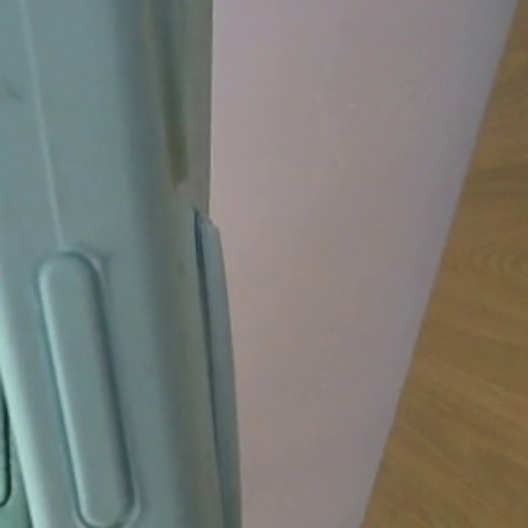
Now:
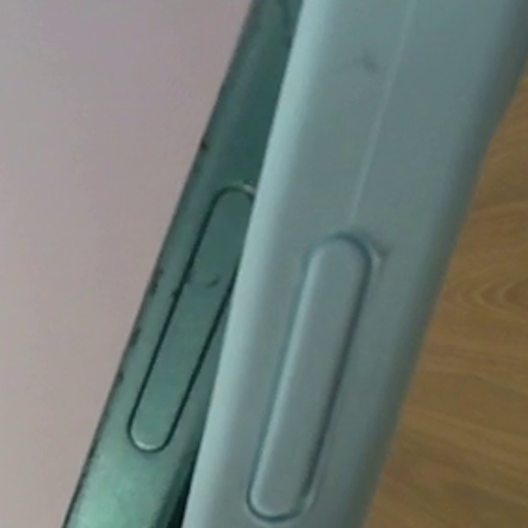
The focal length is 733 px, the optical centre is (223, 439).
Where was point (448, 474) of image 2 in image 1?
[483, 442]
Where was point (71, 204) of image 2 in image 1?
hidden
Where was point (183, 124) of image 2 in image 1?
[273, 43]
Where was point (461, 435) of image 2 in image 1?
[504, 405]
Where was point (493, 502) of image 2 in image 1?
[525, 476]
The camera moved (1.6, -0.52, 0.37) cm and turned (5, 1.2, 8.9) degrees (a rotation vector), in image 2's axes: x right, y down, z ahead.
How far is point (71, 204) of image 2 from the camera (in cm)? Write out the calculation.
In image 1: hidden, so can't triangulate
Depth ≈ 64.1 cm
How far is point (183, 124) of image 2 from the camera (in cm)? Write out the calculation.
In image 1: (273, 43)
Lens distortion: small
Corrected for the turn = (273, 43) rotated by (-5, -1.2, -8.9) degrees = (201, 120)
Disparity in x = 201 − 183 = 18 px
Pixels from centre = 201 − 223 = -22 px
Depth = (focal length × move right − pixels from centre × move ahead) / disparity = (733 × 1.6 − (-22) × 0.37) / 18 = (1172.8 − (-8.14)) / 18 = 1180.94 / 18 = 65.6 cm
